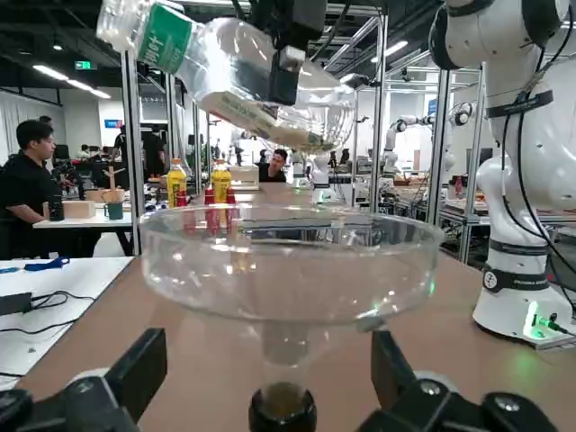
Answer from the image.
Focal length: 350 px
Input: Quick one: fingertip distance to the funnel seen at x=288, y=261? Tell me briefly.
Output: From the fingertips, the distance to the funnel seen at x=288, y=261 comes to 6.5 centimeters.
